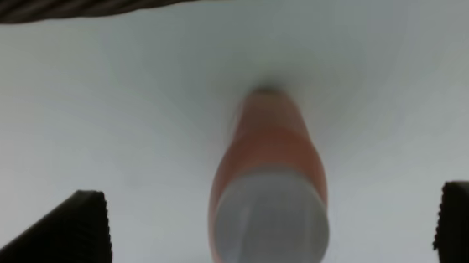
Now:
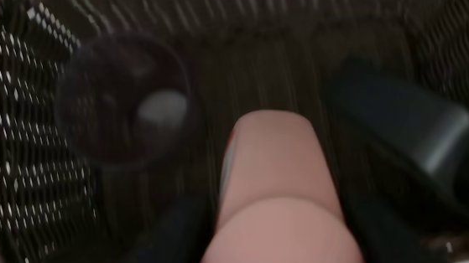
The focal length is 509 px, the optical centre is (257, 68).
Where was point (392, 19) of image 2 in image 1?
out of view
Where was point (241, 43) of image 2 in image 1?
out of view
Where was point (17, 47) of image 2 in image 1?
out of view
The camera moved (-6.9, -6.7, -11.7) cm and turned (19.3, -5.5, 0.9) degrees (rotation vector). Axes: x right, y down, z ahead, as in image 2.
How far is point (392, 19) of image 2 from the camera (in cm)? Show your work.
Match in image 1: out of view, so can't triangulate
Depth by eye ~ 42.0 cm
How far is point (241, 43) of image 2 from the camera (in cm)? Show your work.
Match in image 1: out of view, so can't triangulate
Depth by eye ~ 42.6 cm
